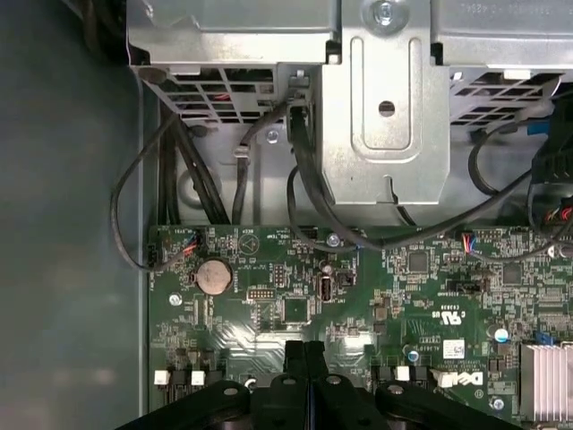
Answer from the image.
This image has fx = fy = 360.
Distance of the metal drive cage seen at (384, 89) relative to the coin battery seen at (213, 276)? In inches, please.
Answer:
5.3
gripper aperture needed for the coin battery seen at (213, 276)? In inches, please.
Answer:
0.9
depth from camera for the coin battery seen at (213, 276)
In inches, please.
Answer:
8.1
